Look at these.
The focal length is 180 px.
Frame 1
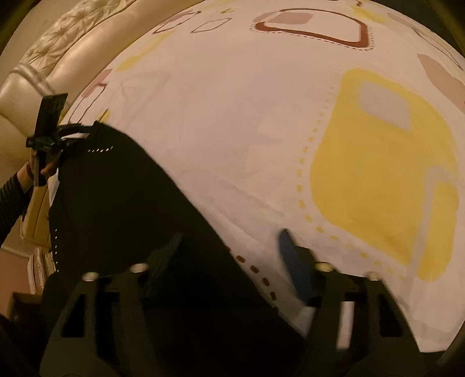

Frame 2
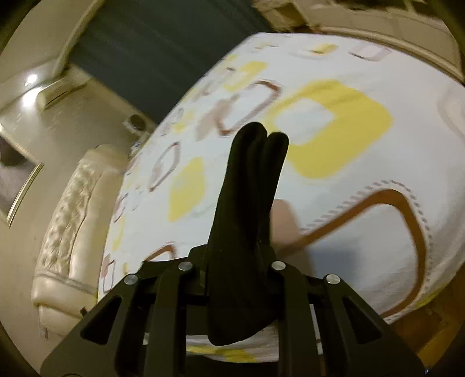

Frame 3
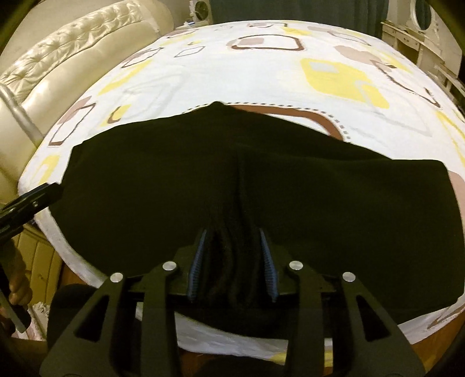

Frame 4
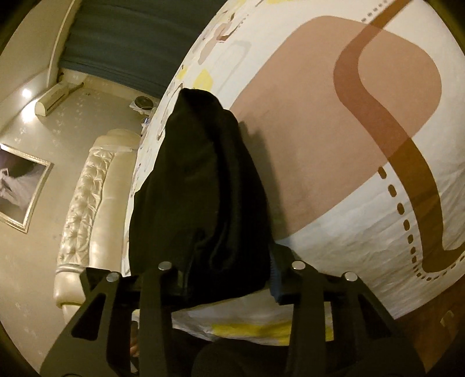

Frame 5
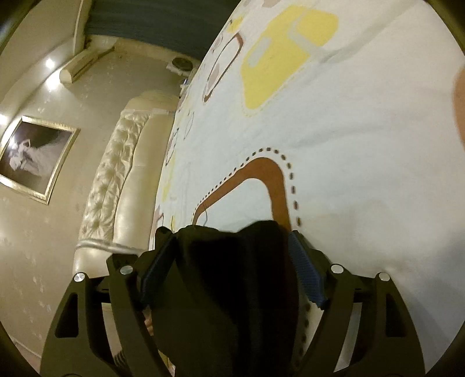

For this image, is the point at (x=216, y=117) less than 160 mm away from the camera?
no
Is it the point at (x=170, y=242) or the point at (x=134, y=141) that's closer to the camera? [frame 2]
point at (x=170, y=242)
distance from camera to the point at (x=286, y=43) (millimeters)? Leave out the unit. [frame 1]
216
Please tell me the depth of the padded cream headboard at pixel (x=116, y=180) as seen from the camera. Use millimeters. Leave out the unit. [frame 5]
1156
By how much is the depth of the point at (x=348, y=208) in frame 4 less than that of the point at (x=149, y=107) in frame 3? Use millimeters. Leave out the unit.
247
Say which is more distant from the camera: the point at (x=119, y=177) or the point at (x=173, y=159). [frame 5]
point at (x=119, y=177)
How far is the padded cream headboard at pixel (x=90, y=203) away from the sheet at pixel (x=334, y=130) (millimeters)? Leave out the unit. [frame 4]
1655
